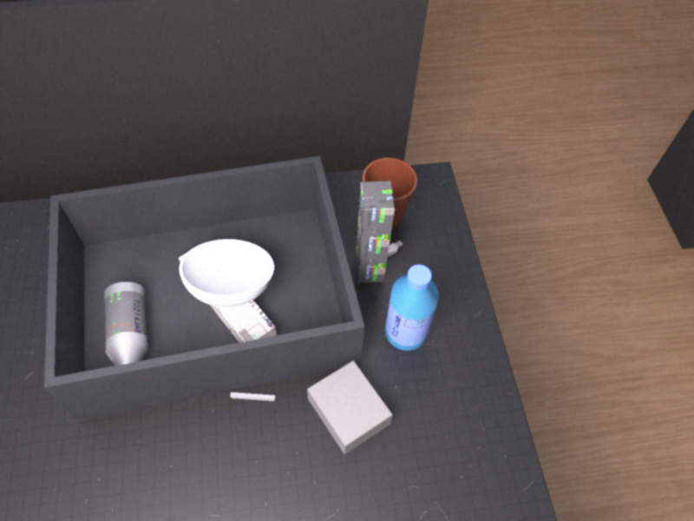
The bottle at (x=411, y=308) is how far from the camera, in centimetres? Answer in JSON.
=> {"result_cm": 84.2}
Which is nearer in depth, pixel (x=84, y=484) or pixel (x=85, y=247)? Answer in JSON.
=> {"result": "pixel (x=84, y=484)"}
Depth to pixel (x=561, y=433), please. I need it in centimetres. Answer in JSON.
=> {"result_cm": 162.9}
How far into the scene is the box at (x=374, y=230), counting from the camera, in centimetres? Answer in JSON.
=> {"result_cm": 88.1}
Out of pixel (x=145, y=105) and pixel (x=414, y=184), which one is the farther away? Answer in JSON.
=> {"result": "pixel (x=145, y=105)"}
